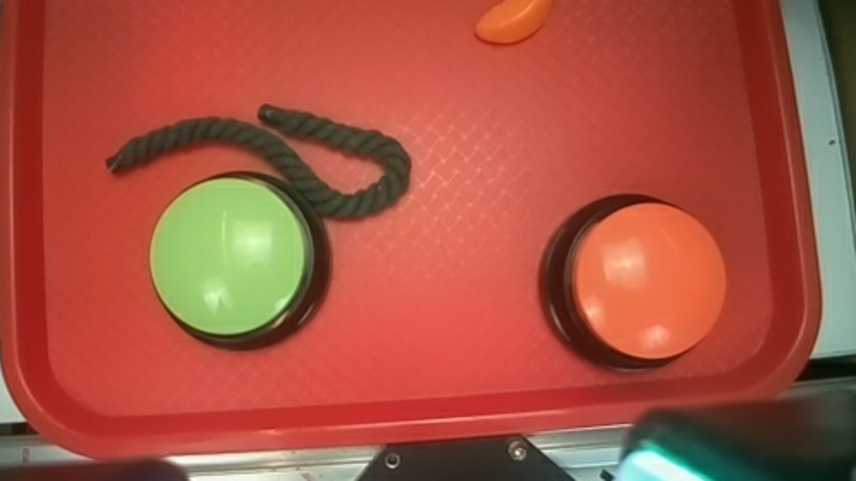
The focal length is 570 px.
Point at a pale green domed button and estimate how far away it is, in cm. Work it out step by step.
Location: (233, 259)
Edge pixels: (151, 256), (311, 256)
Span in pixels = 311 − 151 = 160 px
Real span ≈ 7.3 cm
Distance = focal length × real span / span in pixels = 570 × 7.3 / 160 = 26.0 cm
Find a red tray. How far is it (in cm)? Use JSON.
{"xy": [411, 369], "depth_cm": 28.5}
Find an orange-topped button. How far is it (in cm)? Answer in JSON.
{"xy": [642, 281], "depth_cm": 25.4}
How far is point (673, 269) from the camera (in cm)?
25.4
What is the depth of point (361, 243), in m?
0.288
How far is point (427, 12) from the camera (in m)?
0.296
